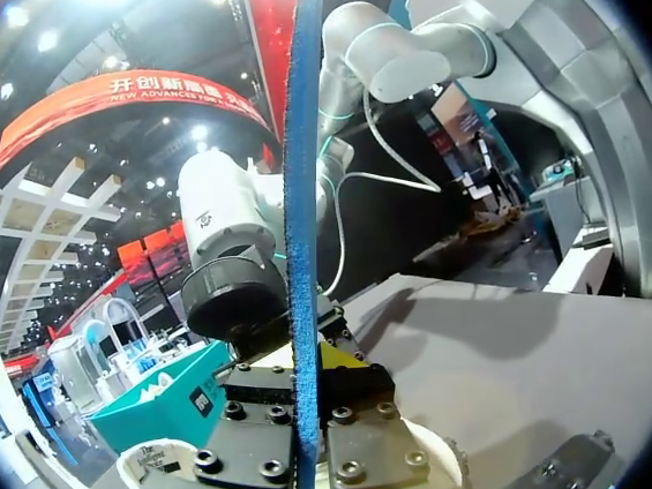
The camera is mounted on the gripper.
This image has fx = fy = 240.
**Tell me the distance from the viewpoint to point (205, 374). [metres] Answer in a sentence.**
Point (205, 374) sits about 0.45 m away.

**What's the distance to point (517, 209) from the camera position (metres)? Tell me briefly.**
Maybe 2.53 m.

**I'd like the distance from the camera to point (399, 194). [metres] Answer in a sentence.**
Its depth is about 2.44 m.

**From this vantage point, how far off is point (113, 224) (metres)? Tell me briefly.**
Roughly 4.93 m.

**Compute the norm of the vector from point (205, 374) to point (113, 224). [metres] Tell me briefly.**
Approximately 7.29 m.

